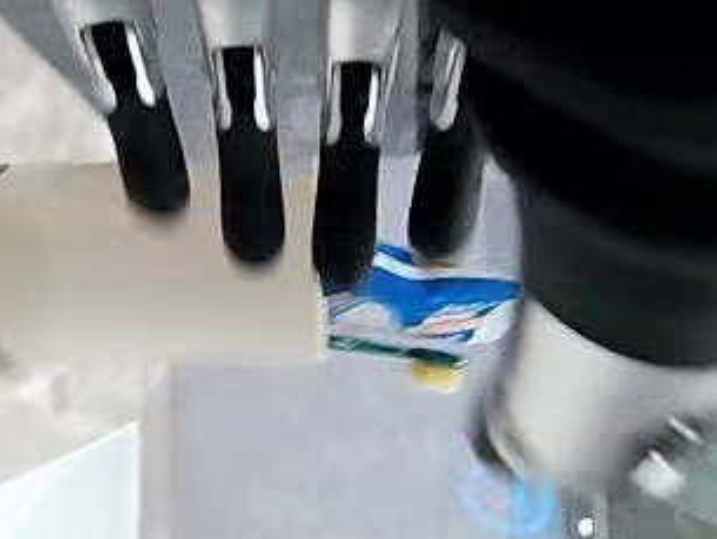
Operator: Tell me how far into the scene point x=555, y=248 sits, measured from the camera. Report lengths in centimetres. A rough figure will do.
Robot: 11 cm
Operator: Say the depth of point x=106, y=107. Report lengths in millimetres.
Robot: 144 mm
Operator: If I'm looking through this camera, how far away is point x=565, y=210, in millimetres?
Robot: 98 mm
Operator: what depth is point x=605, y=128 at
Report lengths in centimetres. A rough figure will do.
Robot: 7 cm
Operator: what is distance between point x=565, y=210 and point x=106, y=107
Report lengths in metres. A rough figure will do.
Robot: 0.09 m
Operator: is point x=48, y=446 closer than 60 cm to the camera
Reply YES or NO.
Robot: YES
